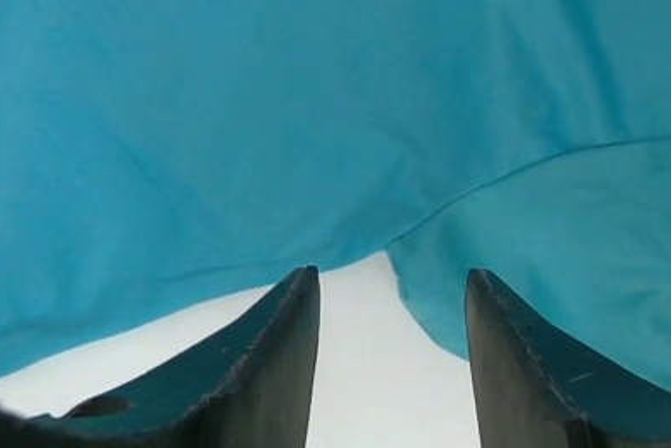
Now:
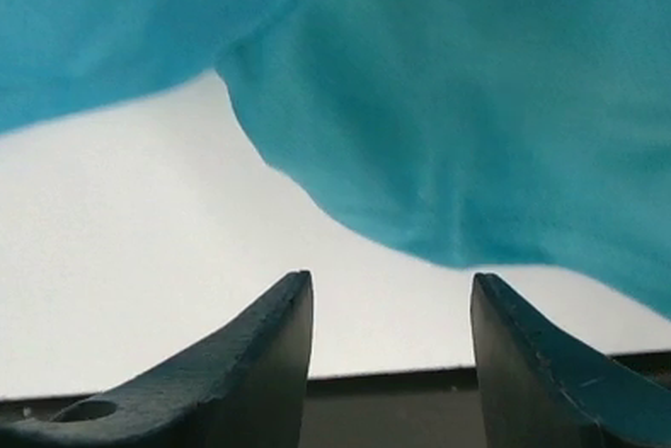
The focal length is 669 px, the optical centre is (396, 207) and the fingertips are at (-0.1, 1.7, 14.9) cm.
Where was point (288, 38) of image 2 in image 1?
[432, 230]
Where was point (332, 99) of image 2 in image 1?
[454, 266]
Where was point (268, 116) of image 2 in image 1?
[416, 275]
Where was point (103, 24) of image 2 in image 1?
[305, 229]
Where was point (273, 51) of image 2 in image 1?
[423, 238]
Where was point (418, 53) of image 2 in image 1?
[500, 243]
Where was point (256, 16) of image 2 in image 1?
[412, 220]
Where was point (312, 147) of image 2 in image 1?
[441, 294]
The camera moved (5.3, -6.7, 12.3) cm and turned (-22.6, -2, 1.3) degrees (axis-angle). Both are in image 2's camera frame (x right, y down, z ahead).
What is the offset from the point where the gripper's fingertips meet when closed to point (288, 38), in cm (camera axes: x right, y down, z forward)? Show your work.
Same point in image 1: (432, 230)
Lens distortion: small
With the camera's turn undone = (432, 230) rotated by (22.6, 2, -1.3) degrees = (456, -46)
Parallax in x = 456 - 288 = 168 px
Pixels from centre = 456 - 396 = 60 px
Depth = (focal length · move right - pixels from centre · move ahead) / parallax = (669 · 5.3 - 60 · 12.3) / 168 = (3545.7 - 738) / 168 = 2807.7 / 168 = 16.7 cm
Right of the camera = (x - centre x) · depth / focal length = (288 - 396) · 16.7 / 669 = -2.7 cm
Down from the camera = (y - centre y) · depth / focal length = (38 - 207) · 16.7 / 669 = -4.2 cm
From the fingertips = (right, down, depth) - fingertips = (-2.7, -4.2, 16.7) - (-0.1, 1.7, 14.9) = (-2.6, -5.9, 1.8) cm
Between the fingers? no
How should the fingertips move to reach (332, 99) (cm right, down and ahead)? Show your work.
Same point in image 1: (454, 266)
Lens distortion: small
With the camera's turn undone = (454, 266) rotated by (22.6, 2, -1.3) degrees = (479, -7)
Parallax in x = 479 - 332 = 147 px
Pixels from centre = 479 - 396 = 83 px
Depth = (focal length · move right - pixels from centre · move ahead) / parallax = (669 · 5.3 - 83 · 12.3) / 147 = (3545.7 - 1020.9) / 147 = 2524.8 / 147 = 17.2 cm
Right of the camera = (x - centre x) · depth / focal length = (332 - 396) · 17.2 / 669 = -1.6 cm
Down from the camera = (y - centre y) · depth / focal length = (99 - 207) · 17.2 / 669 = -2.8 cm
From the fingertips = (right, down, depth) - fingertips = (-1.6, -2.8, 17.2) - (-0.1, 1.7, 14.9) = (-1.5, -4.5, 2.3) cm
Between the fingers? no
